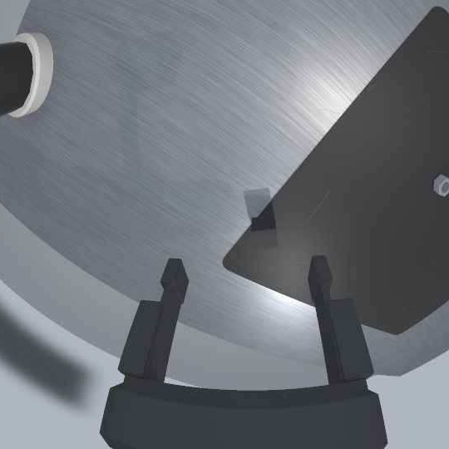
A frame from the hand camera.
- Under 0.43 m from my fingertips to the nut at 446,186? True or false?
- True
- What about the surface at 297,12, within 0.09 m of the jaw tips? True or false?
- False
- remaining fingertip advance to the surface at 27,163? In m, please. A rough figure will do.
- Approximately 0.08 m
